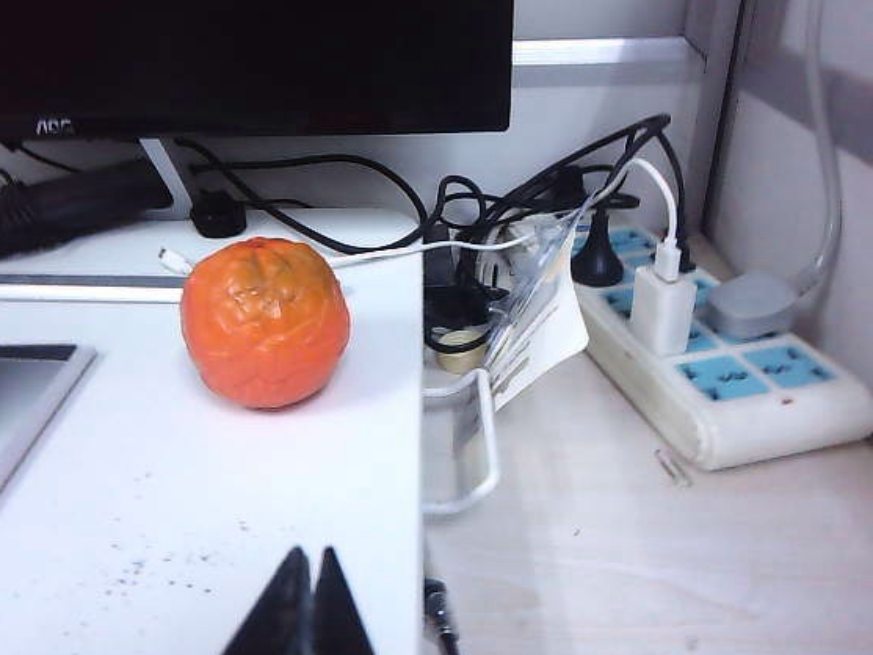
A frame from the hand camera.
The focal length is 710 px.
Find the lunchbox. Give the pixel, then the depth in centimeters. Lunchbox not found
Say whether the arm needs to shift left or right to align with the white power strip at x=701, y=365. Right
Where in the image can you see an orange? x=264, y=322
